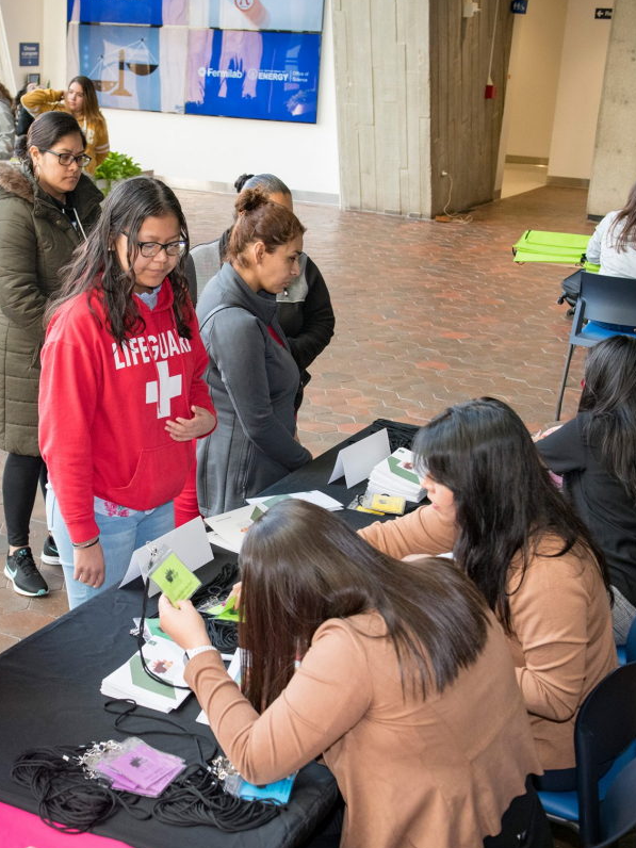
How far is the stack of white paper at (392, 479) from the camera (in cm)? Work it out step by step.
Edge pixels: (365, 491), (424, 491)
Real size ≈ 18.5 cm
Size in pixels = 424 - 365 = 59 px
Focal length ≈ 1070 px
Distance = focal length * real size / size in pixels = 1070 * 18.5 / 59 = 335.5 cm
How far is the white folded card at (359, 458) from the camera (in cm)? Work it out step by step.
Edge pixels: (328, 480), (390, 449)
Real size ≈ 22.2 cm
Size in pixels = sqrt((390 - 328)^2 + (480 - 449)^2) = 69 px
Distance = focal length * real size / size in pixels = 1070 * 22.2 / 69 = 344.3 cm
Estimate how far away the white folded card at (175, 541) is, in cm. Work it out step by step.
Edge pixels: (121, 584), (207, 538)
Real size ≈ 24.3 cm
Size in pixels = sqrt((207 - 121)^2 + (584 - 538)^2) = 98 px
Distance = focal length * real size / size in pixels = 1070 * 24.3 / 98 = 265.3 cm
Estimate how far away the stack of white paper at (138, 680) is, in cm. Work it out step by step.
Edge pixels: (100, 691), (189, 691)
Real size ≈ 18.3 cm
Size in pixels = 189 - 100 = 89 px
Distance = focal length * real size / size in pixels = 1070 * 18.3 / 89 = 220.0 cm
